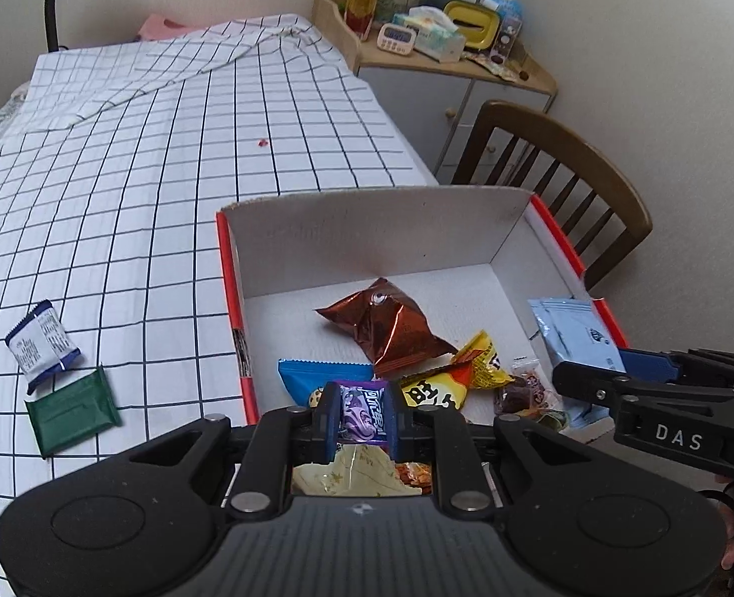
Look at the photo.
### Pixel (369, 279) and pixel (523, 386): which is further from the camera?
A) pixel (523, 386)
B) pixel (369, 279)
B

### What's the camera's distance to pixel (491, 117)?
A) 13.8 inches
B) 28.3 inches
C) 19.7 inches
B

### Can you see whether pixel (190, 411) or pixel (322, 270) is farther from the camera?
A) pixel (190, 411)
B) pixel (322, 270)
B

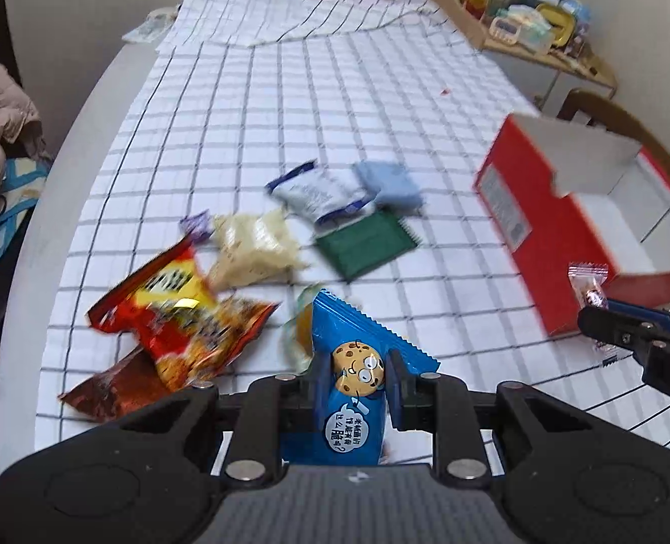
### Pixel (314, 96) and pixel (620, 18): which is further from the camera?
A) pixel (620, 18)
B) pixel (314, 96)
A

### What's the camera's distance to pixel (265, 282)?
A) 7.2 inches
B) 12.4 inches
B

### Can you see whether pixel (193, 529) or pixel (54, 124) is farther from the camera?
A) pixel (193, 529)
B) pixel (54, 124)
B

